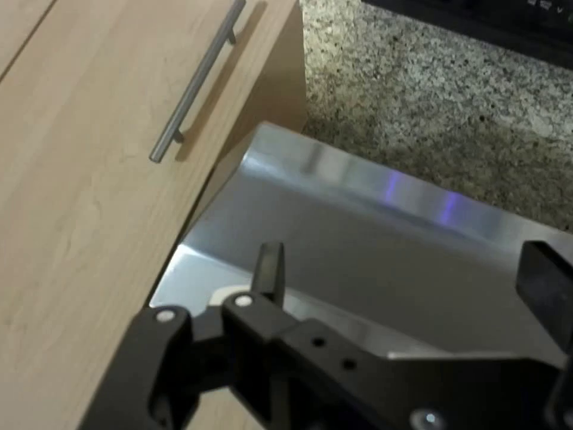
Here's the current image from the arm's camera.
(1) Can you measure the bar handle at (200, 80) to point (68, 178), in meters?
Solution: Around 0.168 m
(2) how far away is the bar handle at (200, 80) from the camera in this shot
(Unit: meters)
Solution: Around 0.441 m
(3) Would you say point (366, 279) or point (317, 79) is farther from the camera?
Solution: Point (317, 79)
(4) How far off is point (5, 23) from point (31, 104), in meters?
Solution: Around 0.112 m
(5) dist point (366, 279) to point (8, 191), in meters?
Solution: Around 0.370 m
